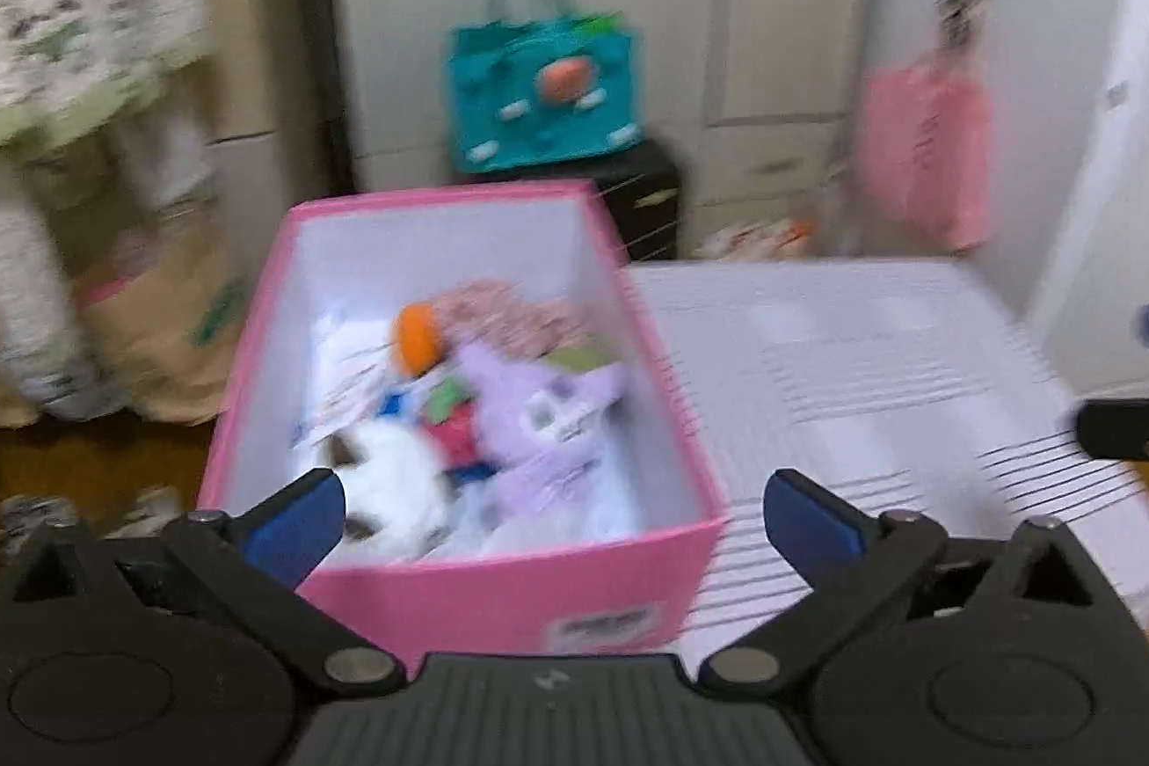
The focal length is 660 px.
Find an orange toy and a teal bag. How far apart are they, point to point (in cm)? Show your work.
Orange toy: pixel (415, 334), depth ≈ 43.7 cm
Teal bag: pixel (543, 88), depth ≈ 93.2 cm
Offset across the image ≈ 36.4 cm
Depth offset = 93.2 − 43.7 = 49.5 cm
Distance = √(offset across the image² + depth offset²) = √(36.4² + 49.5²) = 61.4 cm
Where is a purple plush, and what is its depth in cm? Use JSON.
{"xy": [558, 422], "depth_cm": 33.3}
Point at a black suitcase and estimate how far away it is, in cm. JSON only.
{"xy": [655, 193], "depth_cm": 107.6}
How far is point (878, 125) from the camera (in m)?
1.094
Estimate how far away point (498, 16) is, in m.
1.035
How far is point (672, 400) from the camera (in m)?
0.282
